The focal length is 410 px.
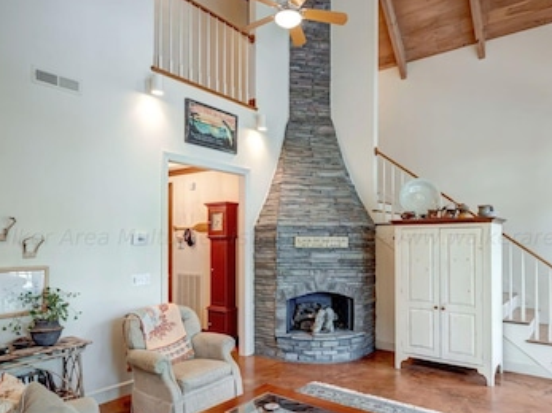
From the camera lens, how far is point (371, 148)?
5.44m

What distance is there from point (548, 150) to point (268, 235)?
3.77 meters

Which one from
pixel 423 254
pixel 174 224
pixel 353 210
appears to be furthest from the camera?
pixel 174 224

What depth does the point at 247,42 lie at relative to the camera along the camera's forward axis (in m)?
5.38

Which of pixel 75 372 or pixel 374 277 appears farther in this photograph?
pixel 374 277

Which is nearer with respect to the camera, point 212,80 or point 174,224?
point 212,80

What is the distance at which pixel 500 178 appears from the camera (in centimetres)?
545

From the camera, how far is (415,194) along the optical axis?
4846mm

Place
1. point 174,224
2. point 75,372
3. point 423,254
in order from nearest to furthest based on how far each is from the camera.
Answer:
1. point 75,372
2. point 423,254
3. point 174,224

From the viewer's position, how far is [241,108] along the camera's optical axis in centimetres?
510

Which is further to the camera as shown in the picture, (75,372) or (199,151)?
(199,151)

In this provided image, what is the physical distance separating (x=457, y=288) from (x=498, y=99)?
2.97 meters

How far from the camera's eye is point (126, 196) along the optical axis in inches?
155

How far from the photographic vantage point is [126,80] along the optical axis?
4011 millimetres

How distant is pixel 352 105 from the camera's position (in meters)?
5.63

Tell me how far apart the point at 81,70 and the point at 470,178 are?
4894 millimetres

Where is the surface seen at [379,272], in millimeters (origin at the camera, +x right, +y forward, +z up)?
(1422, 5420, -911)

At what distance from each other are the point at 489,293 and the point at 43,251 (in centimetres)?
409

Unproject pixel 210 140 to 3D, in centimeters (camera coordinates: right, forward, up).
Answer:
(-71, 469, 72)

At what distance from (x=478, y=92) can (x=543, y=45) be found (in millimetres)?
924

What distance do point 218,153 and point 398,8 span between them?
351 cm

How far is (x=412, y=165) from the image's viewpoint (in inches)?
246

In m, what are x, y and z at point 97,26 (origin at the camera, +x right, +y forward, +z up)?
(-1.55, 3.85, 1.57)
